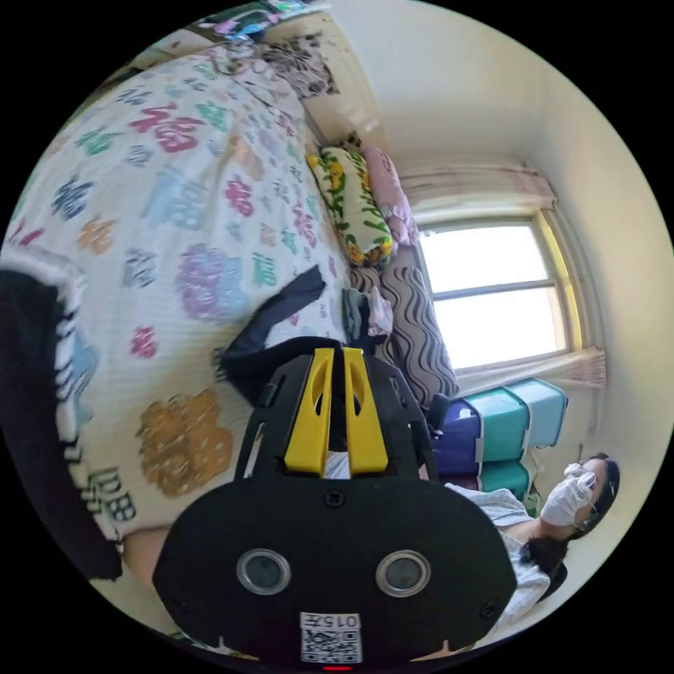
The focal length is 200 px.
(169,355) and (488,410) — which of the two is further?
(488,410)

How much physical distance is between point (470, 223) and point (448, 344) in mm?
1262

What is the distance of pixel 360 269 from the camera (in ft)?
4.438

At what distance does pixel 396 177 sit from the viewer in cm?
109.6

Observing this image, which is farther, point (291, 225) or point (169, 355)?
point (291, 225)

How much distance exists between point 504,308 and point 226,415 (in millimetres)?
2113

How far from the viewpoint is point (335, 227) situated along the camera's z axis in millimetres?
1166

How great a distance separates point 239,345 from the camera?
1.180 ft

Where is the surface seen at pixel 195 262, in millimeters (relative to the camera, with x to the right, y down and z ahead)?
(-270, -151, 289)

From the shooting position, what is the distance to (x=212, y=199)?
0.312 m

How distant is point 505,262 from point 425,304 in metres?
1.121

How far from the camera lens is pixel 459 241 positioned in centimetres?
158.1

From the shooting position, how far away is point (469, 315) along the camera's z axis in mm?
1564

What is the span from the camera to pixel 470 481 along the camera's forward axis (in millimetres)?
786

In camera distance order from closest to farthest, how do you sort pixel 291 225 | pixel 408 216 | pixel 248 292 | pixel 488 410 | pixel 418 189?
pixel 248 292, pixel 291 225, pixel 488 410, pixel 408 216, pixel 418 189

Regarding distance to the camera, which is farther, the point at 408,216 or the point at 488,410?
the point at 408,216

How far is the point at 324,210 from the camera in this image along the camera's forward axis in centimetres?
101.5

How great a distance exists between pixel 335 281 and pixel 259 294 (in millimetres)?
638

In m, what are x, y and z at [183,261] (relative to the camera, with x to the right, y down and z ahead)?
(-0.279, -0.145, 0.265)

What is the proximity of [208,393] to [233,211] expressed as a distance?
422mm

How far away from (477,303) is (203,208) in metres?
1.985

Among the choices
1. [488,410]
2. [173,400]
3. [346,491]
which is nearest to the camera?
[346,491]

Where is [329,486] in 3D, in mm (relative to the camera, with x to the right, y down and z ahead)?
(-3, 42, 49)
